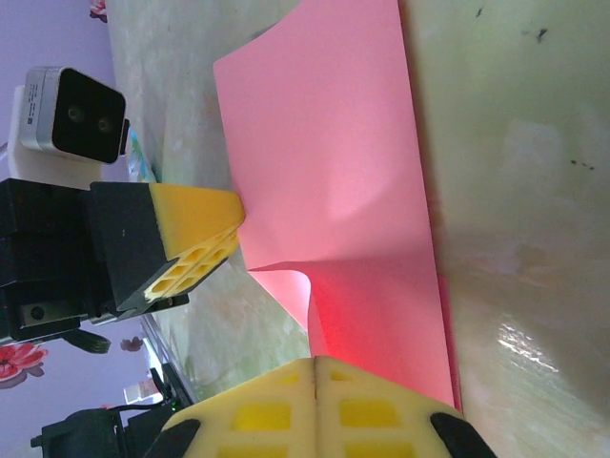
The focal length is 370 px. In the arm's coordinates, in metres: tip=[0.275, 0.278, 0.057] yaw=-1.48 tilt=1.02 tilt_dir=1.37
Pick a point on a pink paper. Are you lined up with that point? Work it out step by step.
Pink paper: pixel (315, 95)
Where the gripper would land if it went straight down: (427, 331)
Gap right in the picture ≈ -0.051 m
Gap up in the picture ≈ 0.077 m
Picture right, in the arm's axes = (cos(yaw), sin(yaw)) = (cos(-1.48), sin(-1.48)) = (0.091, -0.996)
Picture up, in the arm's axes = (-sin(yaw), cos(yaw)) = (0.996, 0.091)
Move = gap right × picture right + gap up × picture up = -0.051 × (0.091, -0.996) + 0.077 × (0.996, 0.091) = (0.072, 0.058) m
New position = tip + move = (0.275, 0.278) + (0.072, 0.058) = (0.347, 0.336) m
Length of the move = √(0.072² + 0.058²) = 0.092 m
Lined up (within 0.02 m)? 0.092 ≥ 0.02, so no
